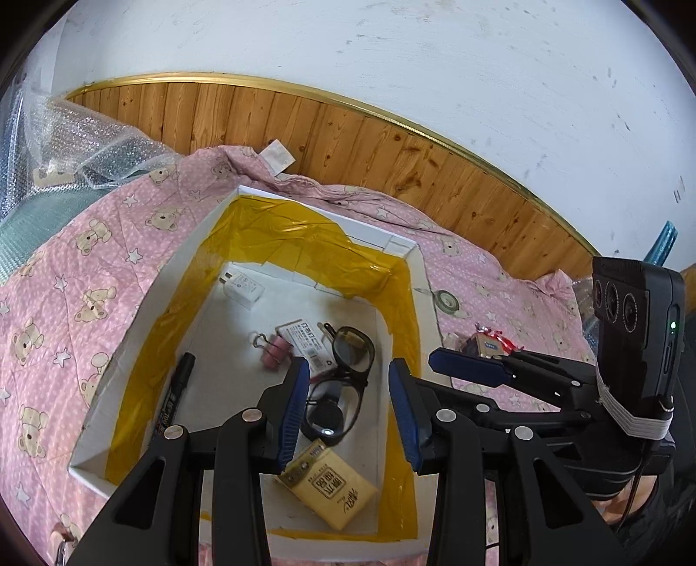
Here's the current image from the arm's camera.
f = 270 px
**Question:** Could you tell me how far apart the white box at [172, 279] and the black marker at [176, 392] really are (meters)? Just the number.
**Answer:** 0.108

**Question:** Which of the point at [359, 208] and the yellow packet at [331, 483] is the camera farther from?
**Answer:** point at [359, 208]

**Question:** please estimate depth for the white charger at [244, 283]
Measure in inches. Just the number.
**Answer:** 12.1

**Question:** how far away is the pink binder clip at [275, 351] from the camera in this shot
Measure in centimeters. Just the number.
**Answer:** 26.7

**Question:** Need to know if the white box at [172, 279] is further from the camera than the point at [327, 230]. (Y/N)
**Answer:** N

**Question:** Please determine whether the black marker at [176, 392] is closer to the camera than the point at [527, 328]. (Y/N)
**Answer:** Y

